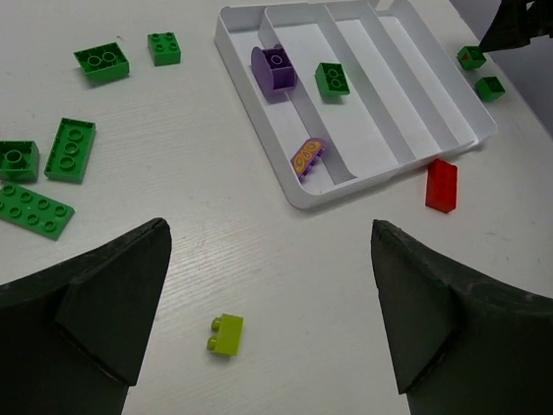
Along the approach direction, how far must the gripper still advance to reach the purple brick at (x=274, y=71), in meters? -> 0.307 m more.
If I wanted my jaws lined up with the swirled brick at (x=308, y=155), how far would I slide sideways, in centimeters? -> Probably 3.2 cm right.
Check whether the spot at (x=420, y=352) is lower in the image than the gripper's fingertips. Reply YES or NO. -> YES.
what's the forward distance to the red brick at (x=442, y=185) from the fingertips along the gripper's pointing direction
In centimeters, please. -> 22.8 cm or so.
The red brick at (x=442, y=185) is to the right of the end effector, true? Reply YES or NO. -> YES.
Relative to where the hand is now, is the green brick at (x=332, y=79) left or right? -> Hmm, right.
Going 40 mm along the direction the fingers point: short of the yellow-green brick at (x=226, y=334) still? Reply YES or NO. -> NO.
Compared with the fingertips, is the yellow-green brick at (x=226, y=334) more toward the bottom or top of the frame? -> The yellow-green brick at (x=226, y=334) is closer to the bottom edge than the fingertips.
